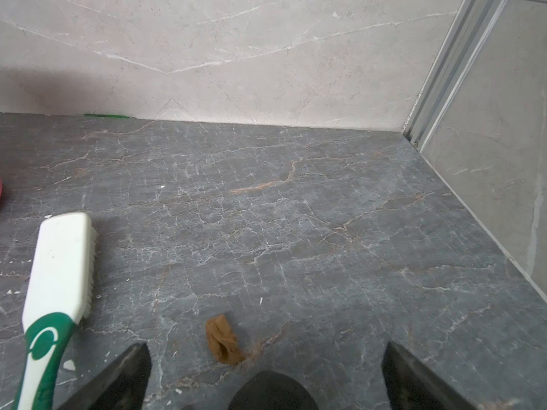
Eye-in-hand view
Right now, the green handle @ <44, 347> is 0.15 metres from the gripper tips.
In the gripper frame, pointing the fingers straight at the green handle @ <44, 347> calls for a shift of 0.14 metres left and 0.04 metres down.
